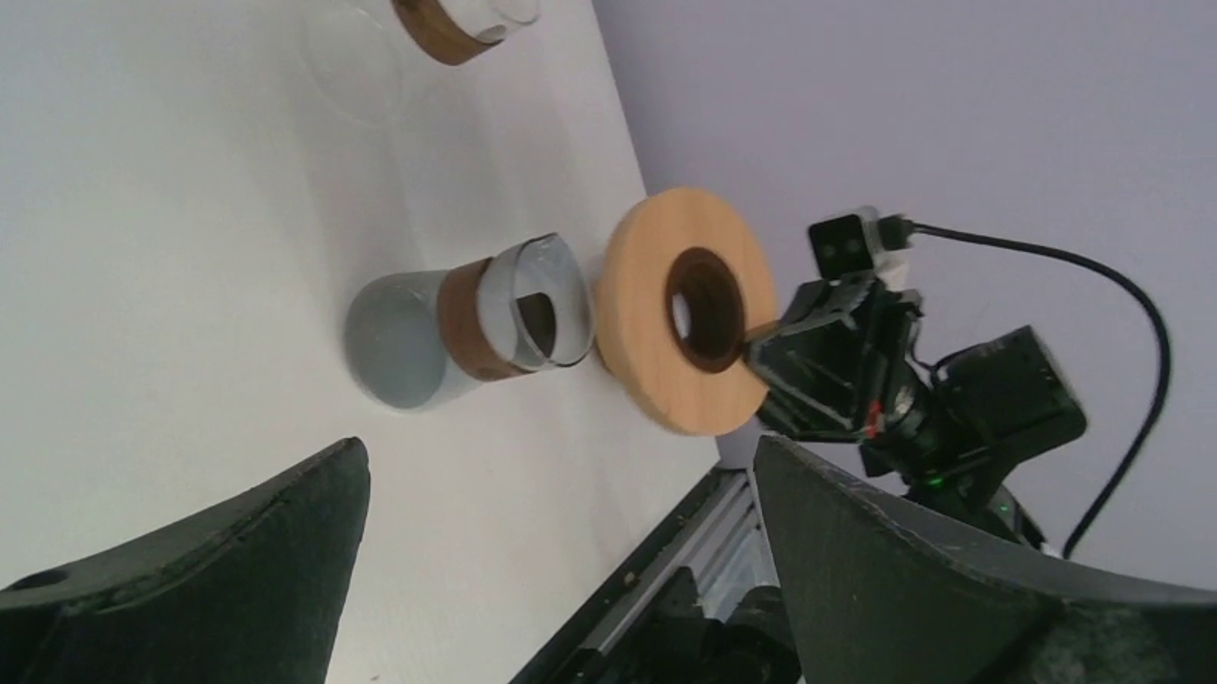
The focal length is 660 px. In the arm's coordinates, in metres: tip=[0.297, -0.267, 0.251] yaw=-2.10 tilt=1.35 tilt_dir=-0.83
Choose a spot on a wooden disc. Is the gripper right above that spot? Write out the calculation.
Wooden disc: at (686, 252)
Where the gripper would land: (123, 520)
Error right in the picture ≈ 0.141 m
Error up in the picture ≈ 0.123 m
Picture right, in the arm's axes = (cos(yaw), sin(yaw)) = (cos(-2.10), sin(-2.10)) = (-0.505, -0.863)
Picture up, in the arm's axes = (-sin(yaw), cos(yaw)) = (0.863, -0.505)
Move = error right × picture right + error up × picture up = 0.141 × (-0.505, -0.863) + 0.123 × (0.863, -0.505) = (0.035, -0.184) m
Target = tip + move = (0.297, -0.267) + (0.035, -0.184) = (0.332, -0.451) m
Distance to move = √(0.035² + (-0.184)²) = 0.187 m
Lined up (within 0.02 m)? 0.187 ≥ 0.02, so no
